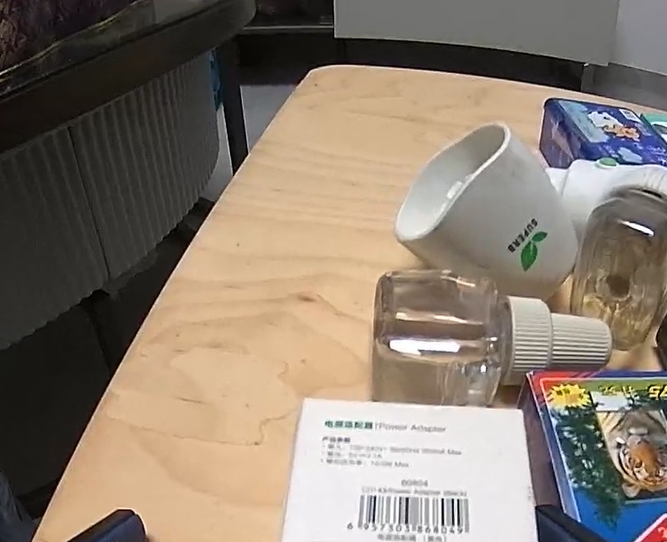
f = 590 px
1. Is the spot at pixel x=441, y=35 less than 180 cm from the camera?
Yes.
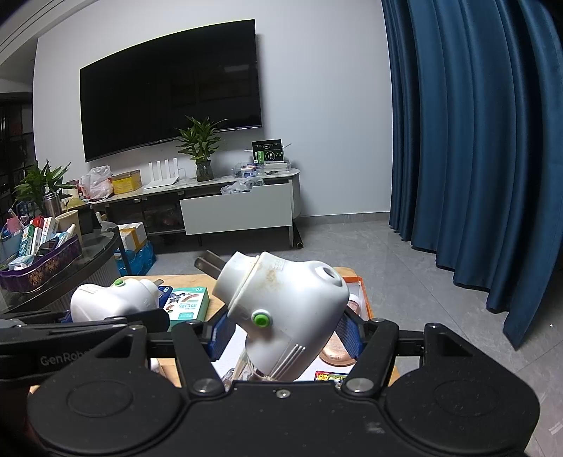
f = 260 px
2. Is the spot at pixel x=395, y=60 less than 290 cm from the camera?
Yes.
